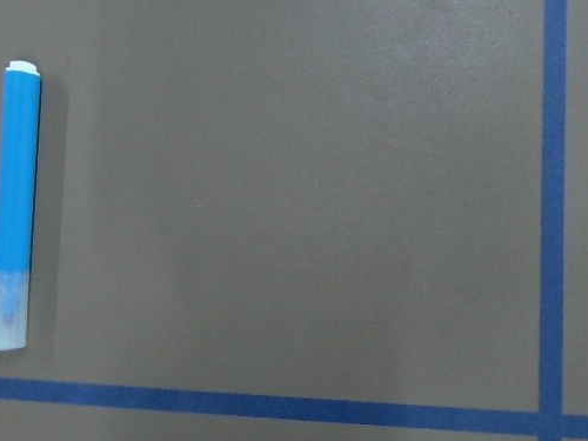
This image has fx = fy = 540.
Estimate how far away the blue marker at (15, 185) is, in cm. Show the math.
Real span ≈ 13.4 cm
Endpoints: (6, 349), (23, 61)
Span in pixels = √((23 - 6)² + (349 - 61)²) = 289 px
Depth = focal length × real span / span in pixels = 540 × 13.4 / 289 = 25.0 cm
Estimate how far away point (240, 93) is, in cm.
26.0
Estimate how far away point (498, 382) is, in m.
0.241
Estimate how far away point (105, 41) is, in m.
0.268
